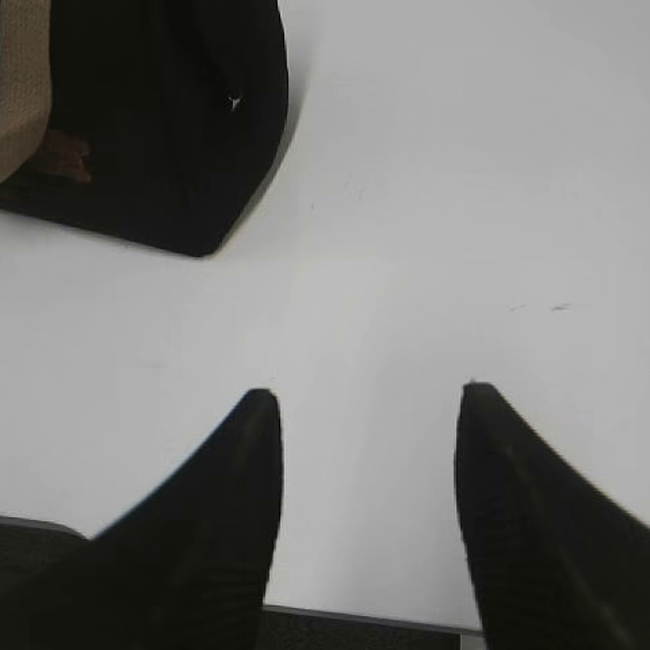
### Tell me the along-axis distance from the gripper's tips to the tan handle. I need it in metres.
~0.25 m

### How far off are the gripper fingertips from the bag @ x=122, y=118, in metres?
~0.28 m

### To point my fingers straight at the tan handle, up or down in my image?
Up

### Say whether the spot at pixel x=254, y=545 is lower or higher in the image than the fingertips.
Lower

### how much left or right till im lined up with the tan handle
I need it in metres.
Left by 0.17 m

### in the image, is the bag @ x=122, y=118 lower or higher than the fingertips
Higher

